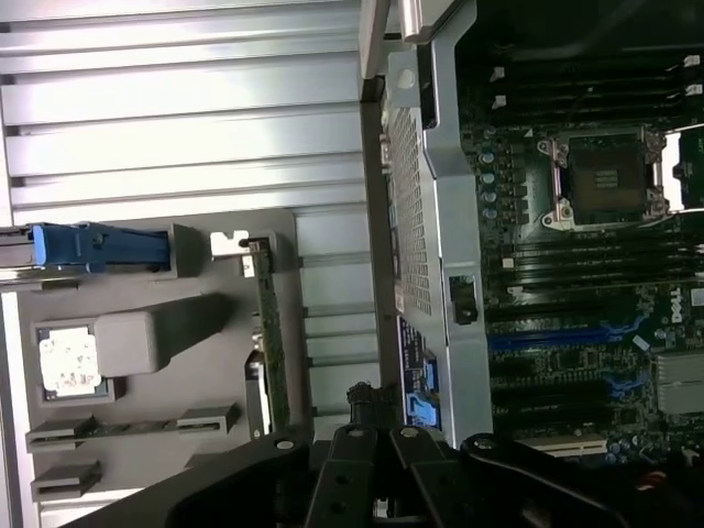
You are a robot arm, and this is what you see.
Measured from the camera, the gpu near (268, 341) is 269mm away.
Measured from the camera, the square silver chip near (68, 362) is 320mm away.
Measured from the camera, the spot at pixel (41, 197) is 340mm away.
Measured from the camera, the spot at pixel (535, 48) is 314mm away.
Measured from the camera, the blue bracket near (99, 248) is 213mm away.
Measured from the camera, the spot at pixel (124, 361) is 195mm away.
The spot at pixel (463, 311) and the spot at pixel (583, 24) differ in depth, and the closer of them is the spot at pixel (463, 311).
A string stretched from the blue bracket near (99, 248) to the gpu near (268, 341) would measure 108mm.
